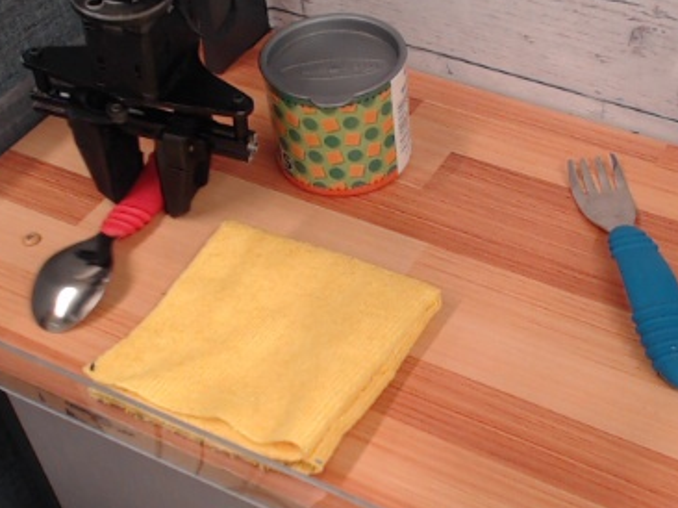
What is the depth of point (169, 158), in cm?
48.5
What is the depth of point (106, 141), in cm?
49.6
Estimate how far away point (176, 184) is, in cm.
49.6
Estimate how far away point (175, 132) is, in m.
0.478
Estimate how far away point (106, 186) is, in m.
0.511
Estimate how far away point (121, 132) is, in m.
0.495
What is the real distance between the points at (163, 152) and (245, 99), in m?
0.043
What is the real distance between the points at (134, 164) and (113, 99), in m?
0.065
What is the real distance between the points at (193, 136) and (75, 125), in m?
0.053
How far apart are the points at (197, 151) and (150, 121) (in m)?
0.023
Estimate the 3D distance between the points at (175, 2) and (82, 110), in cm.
6.5
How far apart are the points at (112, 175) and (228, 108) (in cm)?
7.7
